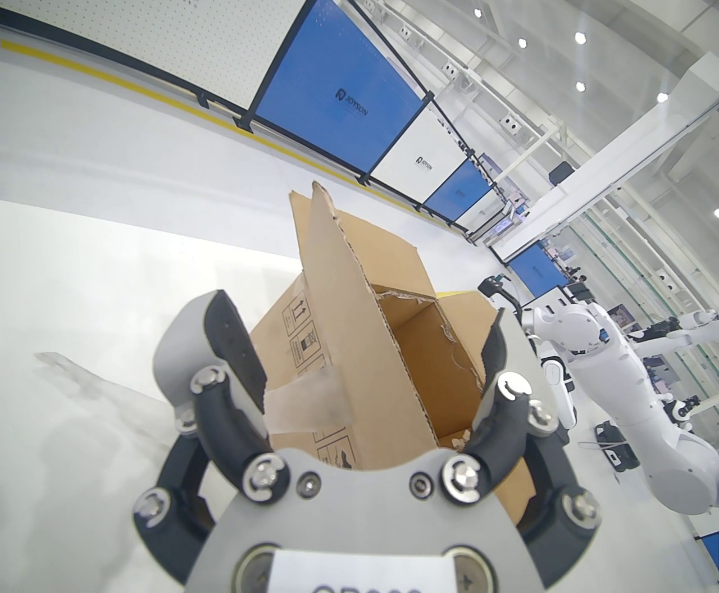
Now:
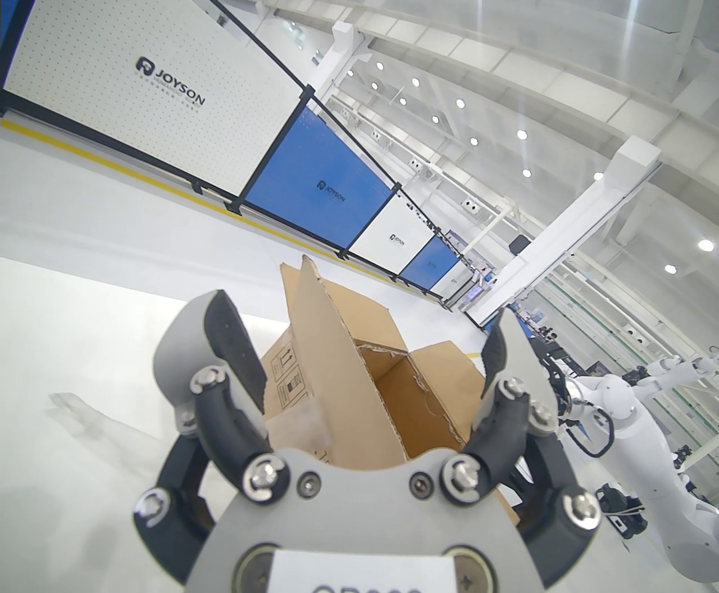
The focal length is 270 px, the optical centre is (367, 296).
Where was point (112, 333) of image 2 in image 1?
[102, 278]
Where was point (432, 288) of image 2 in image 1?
[458, 220]
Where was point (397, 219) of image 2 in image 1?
[426, 138]
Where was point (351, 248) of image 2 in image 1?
[373, 172]
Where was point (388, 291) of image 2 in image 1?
[412, 222]
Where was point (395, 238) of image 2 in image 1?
[422, 161]
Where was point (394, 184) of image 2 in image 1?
[426, 94]
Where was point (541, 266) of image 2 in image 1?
[581, 200]
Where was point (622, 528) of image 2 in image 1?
[616, 462]
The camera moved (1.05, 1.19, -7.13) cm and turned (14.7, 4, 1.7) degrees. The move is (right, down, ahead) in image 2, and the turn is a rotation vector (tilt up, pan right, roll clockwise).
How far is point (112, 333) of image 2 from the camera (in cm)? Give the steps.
Match in image 1: (102, 278)
Lens distortion: too large to triangulate
Depth ≈ 34.3 cm
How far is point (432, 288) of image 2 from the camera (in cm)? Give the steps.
Match in image 1: (458, 220)
Lens distortion: small
Without the rotation = (458, 220) rotated by (-14.7, -4, -1.7) degrees = (433, 290)
Parallax in y = 290 − 288 = 2 px, too small to triangulate
Depth ≈ 544.9 cm
